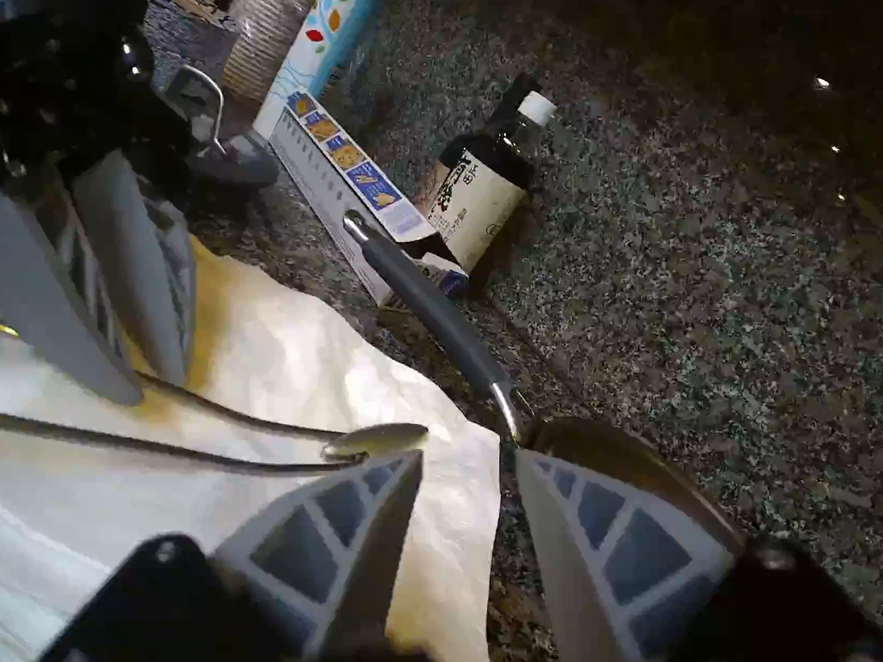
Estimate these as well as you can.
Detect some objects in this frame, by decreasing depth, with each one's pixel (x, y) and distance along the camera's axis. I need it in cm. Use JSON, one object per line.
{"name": "cardboard box", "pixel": [336, 176], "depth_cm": 47.2}
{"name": "brown bottle", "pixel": [477, 183], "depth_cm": 46.1}

